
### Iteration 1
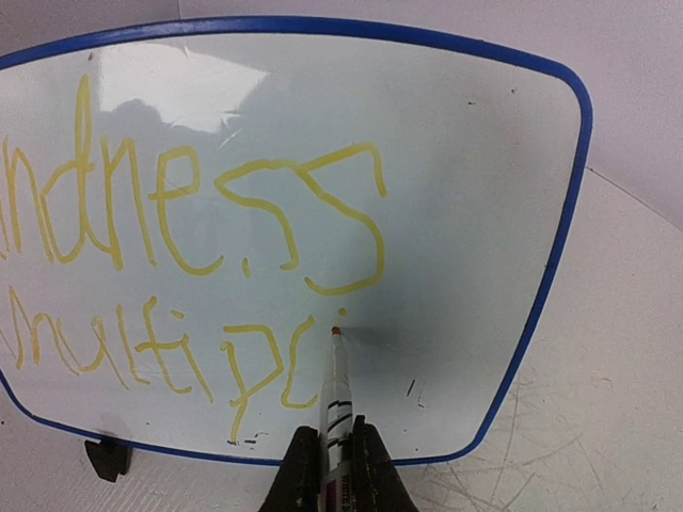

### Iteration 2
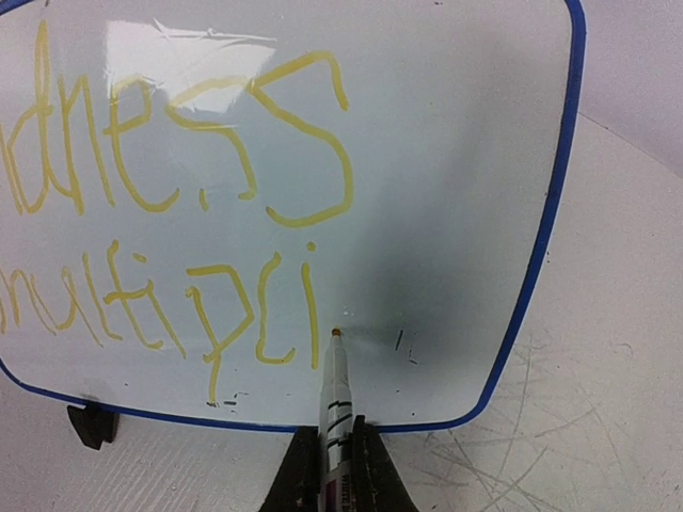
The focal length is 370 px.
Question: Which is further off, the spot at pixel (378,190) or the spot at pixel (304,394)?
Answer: The spot at pixel (304,394).

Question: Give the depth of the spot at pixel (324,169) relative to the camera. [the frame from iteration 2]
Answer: 10.9 cm.

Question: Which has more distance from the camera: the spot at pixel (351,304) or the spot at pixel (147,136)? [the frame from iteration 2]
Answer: The spot at pixel (351,304).

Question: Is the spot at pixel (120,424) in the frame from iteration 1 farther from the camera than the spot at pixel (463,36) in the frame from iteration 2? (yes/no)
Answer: Yes.

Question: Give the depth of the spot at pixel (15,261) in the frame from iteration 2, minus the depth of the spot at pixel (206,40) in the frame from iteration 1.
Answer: 3.4 cm.

